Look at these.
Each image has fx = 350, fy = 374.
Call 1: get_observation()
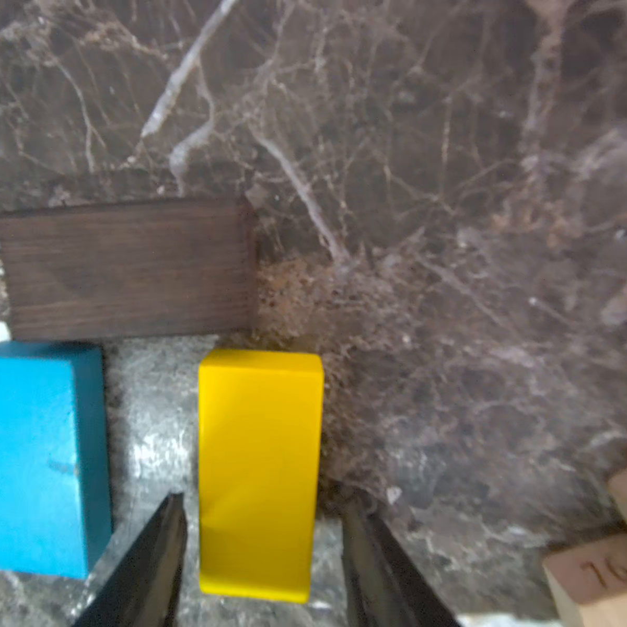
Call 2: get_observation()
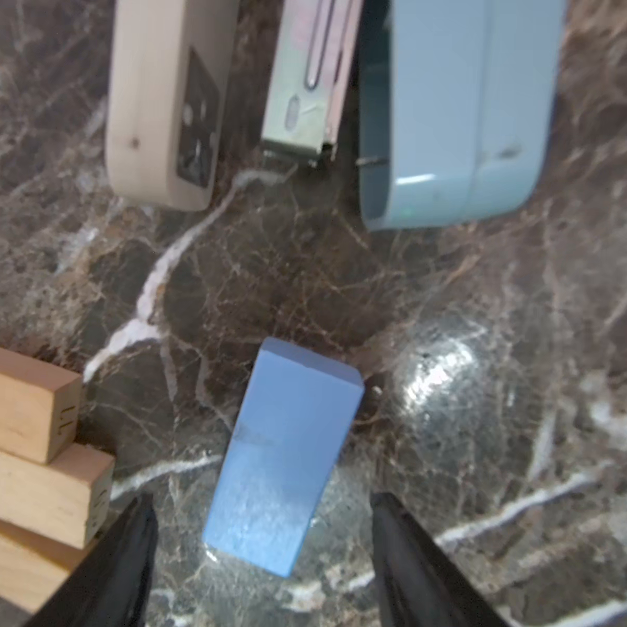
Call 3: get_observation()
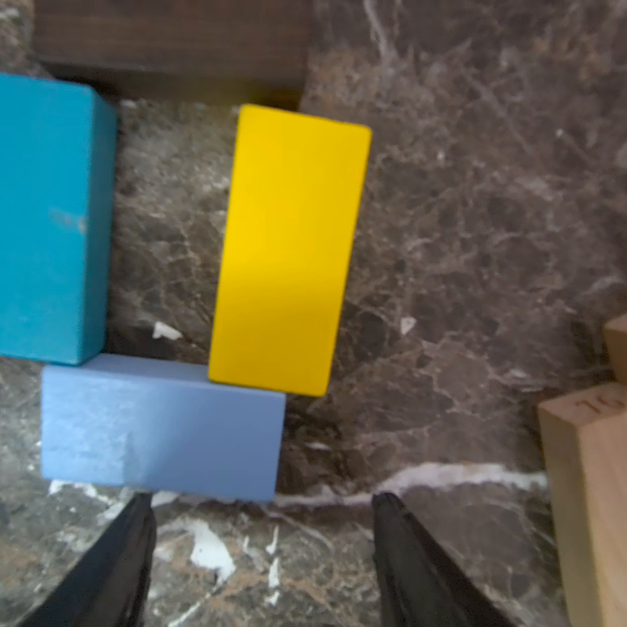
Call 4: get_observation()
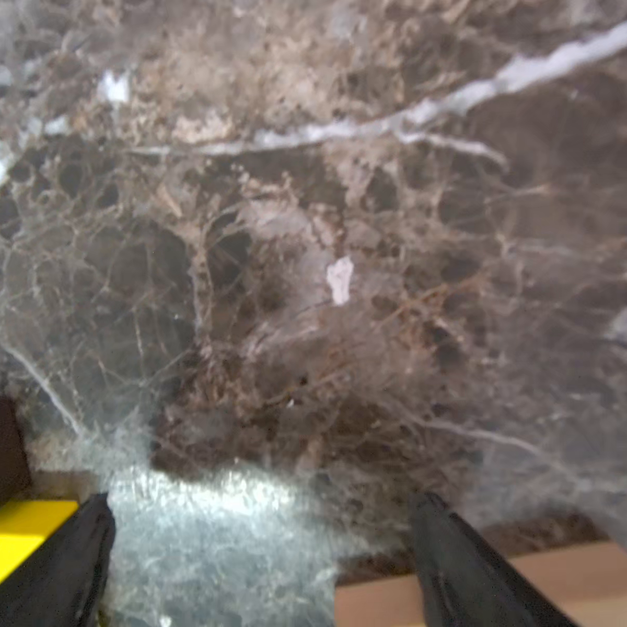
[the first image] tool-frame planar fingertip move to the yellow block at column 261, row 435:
left: 0.1cm; up: 2.6cm
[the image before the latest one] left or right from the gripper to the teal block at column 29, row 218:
left
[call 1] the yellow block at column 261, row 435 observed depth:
8.4cm
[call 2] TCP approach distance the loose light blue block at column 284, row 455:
0.8cm
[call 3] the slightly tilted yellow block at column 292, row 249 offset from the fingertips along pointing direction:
1.7cm
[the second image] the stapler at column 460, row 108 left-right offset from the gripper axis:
right: 3.2cm
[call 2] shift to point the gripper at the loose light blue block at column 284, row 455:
right: 0.6cm; up: 1.2cm
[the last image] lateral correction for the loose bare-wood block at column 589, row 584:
right: 7.6cm
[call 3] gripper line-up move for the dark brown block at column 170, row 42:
left: 2.1cm; up: 10.3cm
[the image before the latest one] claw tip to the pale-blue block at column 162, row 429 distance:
3.5cm
